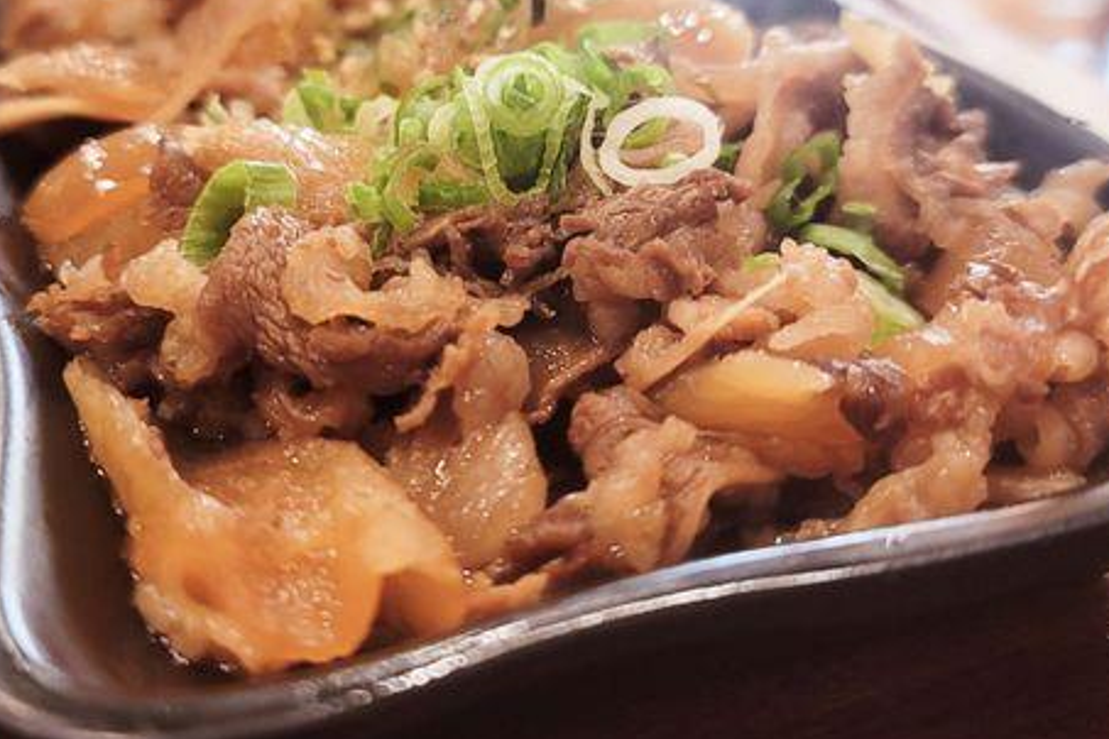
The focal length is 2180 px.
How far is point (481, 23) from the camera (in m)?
0.366
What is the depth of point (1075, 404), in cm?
27.9
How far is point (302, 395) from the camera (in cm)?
28.5
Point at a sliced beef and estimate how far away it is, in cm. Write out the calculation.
Location: (635, 490)
Opposite edges: (515, 561), (725, 439)
Span in the image = sqrt((725 - 515)**2 + (561 - 439)**2) = 243 px
True span ~ 2.9 cm
Depth = focal length * true span / span in the image = 2180 * 2.9 / 243 = 26.0 cm
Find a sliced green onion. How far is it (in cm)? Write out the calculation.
Location: (233, 204)
Opposite edges: (182, 245), (280, 165)
Span in the image = sqrt((280 - 182)**2 + (245 - 165)**2) = 127 px
True span ~ 1.8 cm
Depth = focal length * true span / span in the image = 2180 * 1.8 / 127 = 30.9 cm
